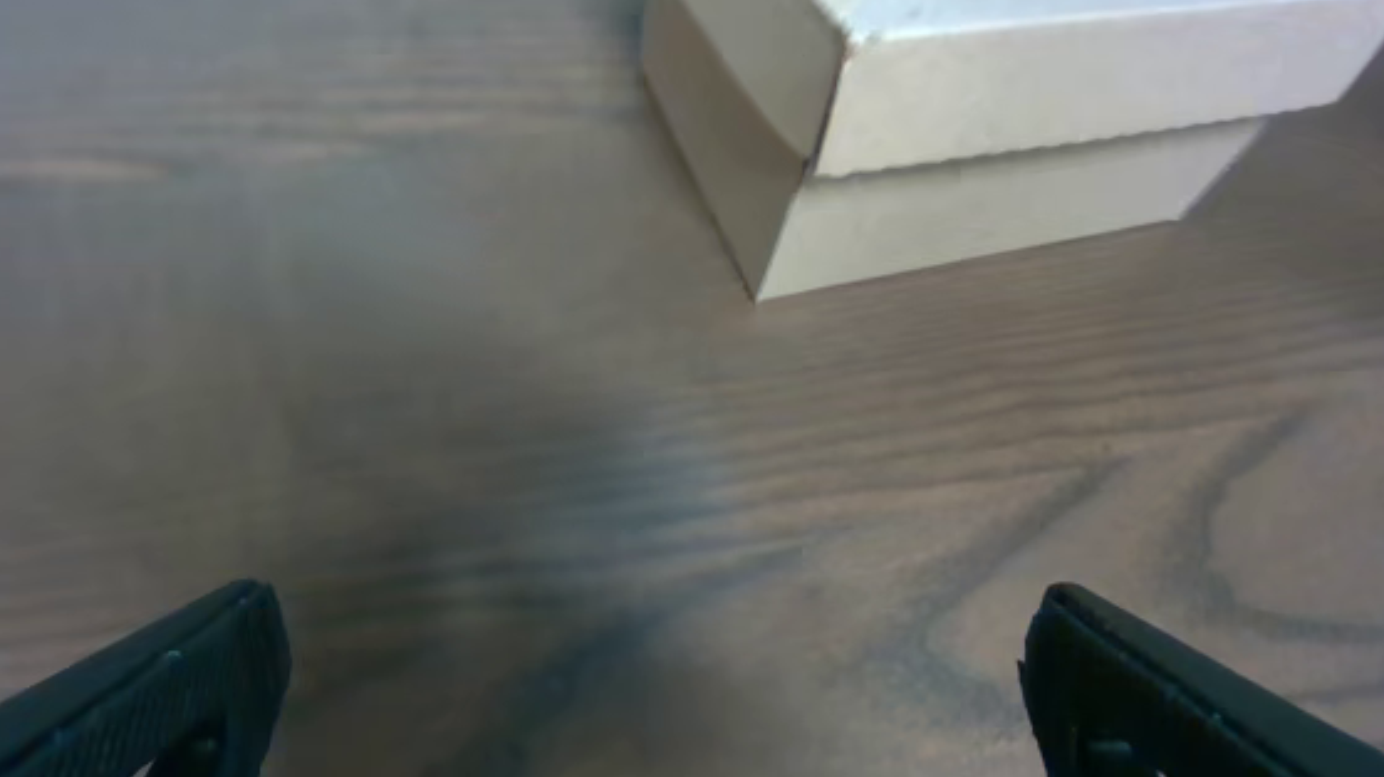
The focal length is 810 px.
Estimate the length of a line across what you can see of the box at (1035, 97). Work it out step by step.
True size ≈ 23.1 cm
Edges: (657, 97), (1335, 97)
Apparent size = 1335 - 657 = 678 px
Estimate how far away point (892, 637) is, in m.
0.22
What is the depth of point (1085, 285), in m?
0.30
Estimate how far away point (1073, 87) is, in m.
0.22
